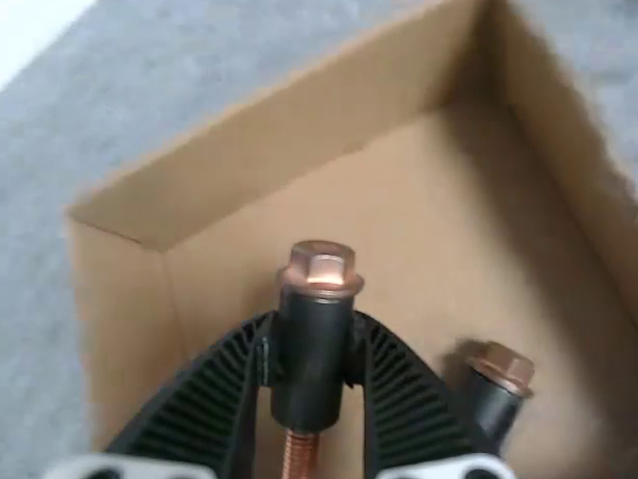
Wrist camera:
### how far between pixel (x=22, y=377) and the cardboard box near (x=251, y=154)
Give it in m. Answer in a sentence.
Taking depth into account, pixel (x=22, y=377) and the cardboard box near (x=251, y=154) are 0.16 meters apart.

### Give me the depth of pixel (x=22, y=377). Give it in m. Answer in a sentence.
Pixel (x=22, y=377) has a depth from the camera of 0.22 meters.

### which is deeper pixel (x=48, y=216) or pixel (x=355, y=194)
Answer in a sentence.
Comparing pixel (x=355, y=194) and pixel (x=48, y=216), the more distant object is pixel (x=48, y=216).

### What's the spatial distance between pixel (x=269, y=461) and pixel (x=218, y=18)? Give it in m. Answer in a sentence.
A string stretched from pixel (x=269, y=461) to pixel (x=218, y=18) would measure 0.21 meters.

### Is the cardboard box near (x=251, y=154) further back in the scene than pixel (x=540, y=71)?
yes

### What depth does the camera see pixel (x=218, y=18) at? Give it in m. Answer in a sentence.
The camera is separated from pixel (x=218, y=18) by 0.24 meters.

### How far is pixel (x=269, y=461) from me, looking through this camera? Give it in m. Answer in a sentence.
The distance from the camera to pixel (x=269, y=461) is 0.17 meters.

